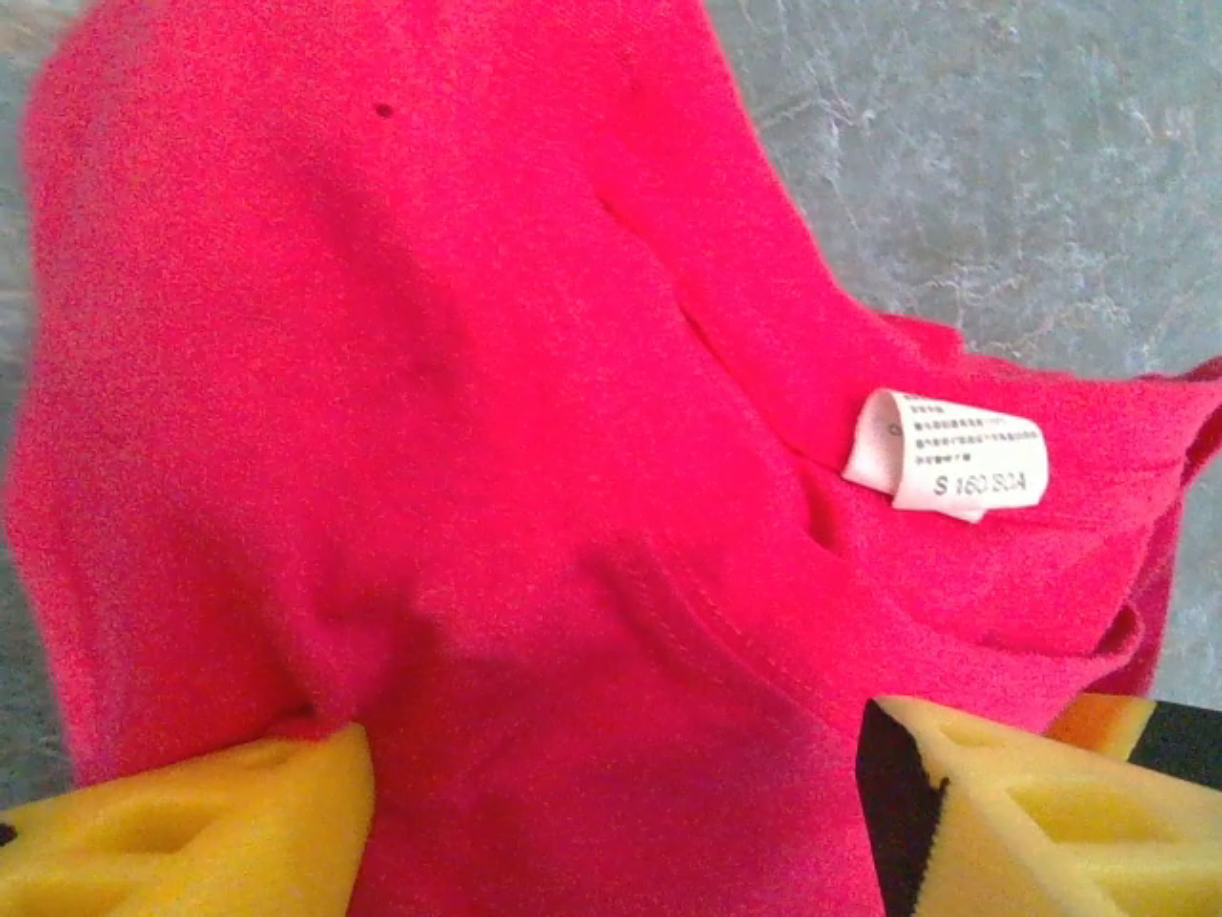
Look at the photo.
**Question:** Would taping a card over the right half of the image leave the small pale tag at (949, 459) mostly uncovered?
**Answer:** no

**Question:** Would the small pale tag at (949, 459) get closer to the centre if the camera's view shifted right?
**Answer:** yes

